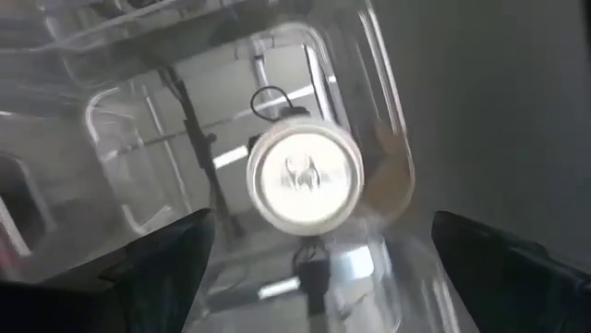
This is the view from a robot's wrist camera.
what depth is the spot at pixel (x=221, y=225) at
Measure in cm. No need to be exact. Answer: 29 centimeters
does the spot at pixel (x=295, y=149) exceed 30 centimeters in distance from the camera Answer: no
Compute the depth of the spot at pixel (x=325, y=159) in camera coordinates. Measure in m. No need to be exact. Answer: 0.15 meters
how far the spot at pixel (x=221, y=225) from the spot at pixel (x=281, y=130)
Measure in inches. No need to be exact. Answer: 7 inches
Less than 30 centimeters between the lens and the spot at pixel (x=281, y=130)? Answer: yes
